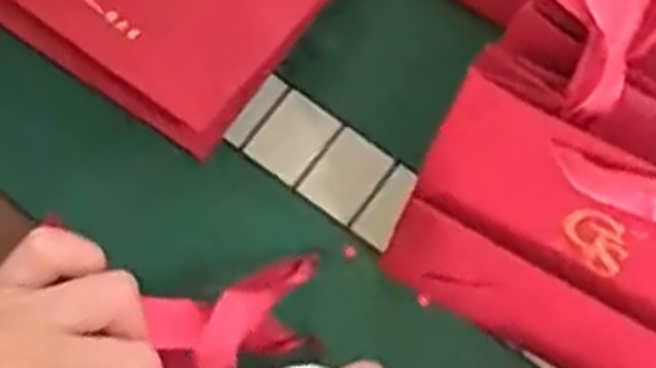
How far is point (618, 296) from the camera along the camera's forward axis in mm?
410

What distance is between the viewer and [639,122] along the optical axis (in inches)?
15.15

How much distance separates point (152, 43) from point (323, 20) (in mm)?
94

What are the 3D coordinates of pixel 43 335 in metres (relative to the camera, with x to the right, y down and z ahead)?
(-0.094, 0.050, 0.345)

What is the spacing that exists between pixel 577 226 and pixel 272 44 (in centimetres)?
16.0

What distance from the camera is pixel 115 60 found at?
463 millimetres

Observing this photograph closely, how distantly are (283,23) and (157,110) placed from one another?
6.9cm

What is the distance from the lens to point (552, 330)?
0.43 metres

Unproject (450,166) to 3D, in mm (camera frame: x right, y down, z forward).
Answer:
(46, -7, 400)

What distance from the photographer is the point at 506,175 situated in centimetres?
39.3

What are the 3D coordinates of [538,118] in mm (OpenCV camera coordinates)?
(72, -22, 366)

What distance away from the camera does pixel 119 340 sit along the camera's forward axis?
359mm

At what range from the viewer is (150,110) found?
47.4cm

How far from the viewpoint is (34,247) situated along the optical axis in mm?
358

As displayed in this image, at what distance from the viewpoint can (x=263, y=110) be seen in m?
0.50

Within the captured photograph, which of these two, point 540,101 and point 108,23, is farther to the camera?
point 108,23

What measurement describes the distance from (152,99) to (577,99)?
7.51 inches

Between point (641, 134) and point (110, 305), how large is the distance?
0.20m

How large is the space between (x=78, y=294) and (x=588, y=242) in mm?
188
